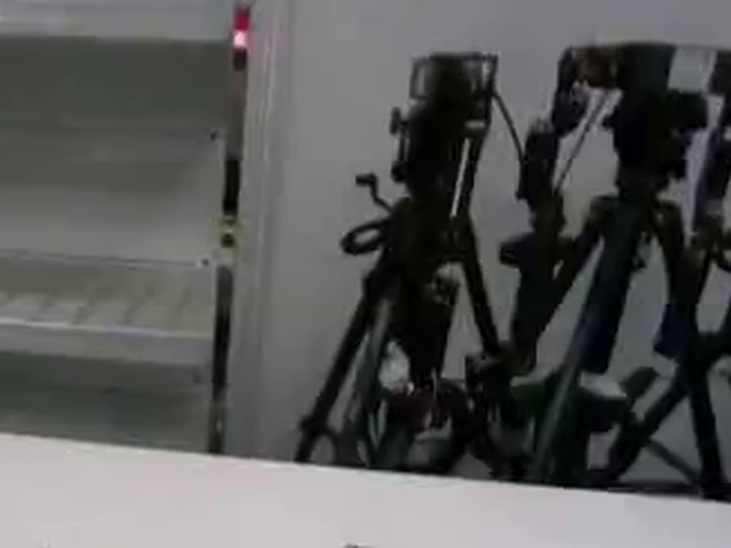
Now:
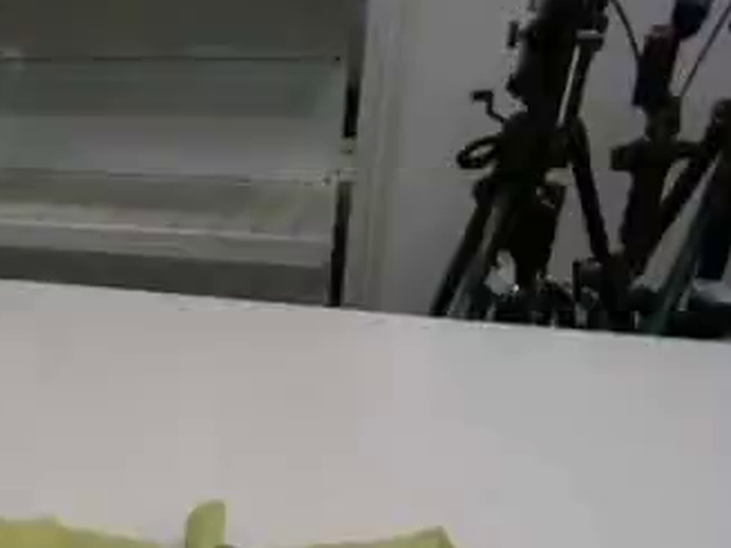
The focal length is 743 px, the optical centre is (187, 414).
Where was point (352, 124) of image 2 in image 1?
[232, 203]
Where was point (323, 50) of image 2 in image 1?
[201, 124]
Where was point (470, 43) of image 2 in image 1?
[357, 125]
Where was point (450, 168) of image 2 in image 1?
[335, 253]
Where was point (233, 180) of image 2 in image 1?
[105, 258]
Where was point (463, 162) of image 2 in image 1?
[348, 246]
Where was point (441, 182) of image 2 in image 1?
[326, 266]
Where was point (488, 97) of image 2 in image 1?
[372, 182]
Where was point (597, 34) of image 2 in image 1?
[484, 126]
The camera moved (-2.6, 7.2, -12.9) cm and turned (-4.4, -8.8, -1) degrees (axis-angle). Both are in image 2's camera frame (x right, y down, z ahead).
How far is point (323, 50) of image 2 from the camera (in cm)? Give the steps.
Match in image 1: (201, 124)
Lens distortion: small
Corrected for the turn = (201, 124) rotated by (4.4, 8.8, 1) degrees = (325, 52)
Parallax in x = 325 - 323 = 2 px, too small to triangulate
Depth ≈ 123.2 cm
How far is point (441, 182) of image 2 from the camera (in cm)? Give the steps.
Match in image 1: (326, 266)
Lens distortion: small
Corrected for the turn = (326, 266) rotated by (4.4, 8.8, 1) degrees = (456, 201)
Parallax in y = 201 - 182 = 19 px
Pixels from centre = 201 - 414 = -213 px
Depth = (focal length · move down - pixels from centre · move ahead) / parallax = (743 · 7.2 - (-213) · (-12.9)) / 19 = (5349.6 - 2747.7) / 19 = 2601.9 / 19 = 136.9 cm
